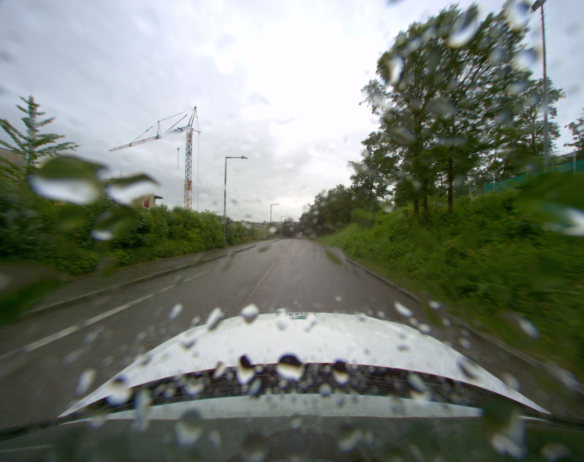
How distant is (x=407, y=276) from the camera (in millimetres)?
6205

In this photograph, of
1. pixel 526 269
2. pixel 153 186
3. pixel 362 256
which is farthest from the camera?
pixel 153 186

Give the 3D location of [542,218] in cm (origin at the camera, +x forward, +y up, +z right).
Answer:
(495, 26, 558)

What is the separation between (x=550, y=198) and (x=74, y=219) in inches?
504

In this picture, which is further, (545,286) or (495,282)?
(495,282)

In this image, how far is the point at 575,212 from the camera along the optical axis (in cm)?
441

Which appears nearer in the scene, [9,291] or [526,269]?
[526,269]

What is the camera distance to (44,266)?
5898mm

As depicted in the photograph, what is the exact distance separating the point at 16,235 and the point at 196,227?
1033cm

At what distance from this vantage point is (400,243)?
7.89 m

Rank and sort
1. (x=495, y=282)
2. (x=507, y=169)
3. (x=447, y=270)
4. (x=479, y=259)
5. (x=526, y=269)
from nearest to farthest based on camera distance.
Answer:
(x=526, y=269), (x=495, y=282), (x=479, y=259), (x=447, y=270), (x=507, y=169)

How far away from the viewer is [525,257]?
3522 mm

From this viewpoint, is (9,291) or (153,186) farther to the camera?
(153,186)

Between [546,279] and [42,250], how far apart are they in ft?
37.3

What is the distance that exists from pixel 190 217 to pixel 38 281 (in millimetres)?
10525

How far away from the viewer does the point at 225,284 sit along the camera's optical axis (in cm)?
645

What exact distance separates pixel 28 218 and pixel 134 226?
3.48 meters

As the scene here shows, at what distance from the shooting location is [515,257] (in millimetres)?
3512

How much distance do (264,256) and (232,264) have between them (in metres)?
3.34

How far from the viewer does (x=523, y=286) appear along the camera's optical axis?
3.16 m

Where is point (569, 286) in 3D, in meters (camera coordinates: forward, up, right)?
(2.88, -0.74, 3.60)

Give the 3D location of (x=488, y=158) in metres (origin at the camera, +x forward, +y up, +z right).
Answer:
(6.93, 2.24, 6.11)

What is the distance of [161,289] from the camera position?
608cm
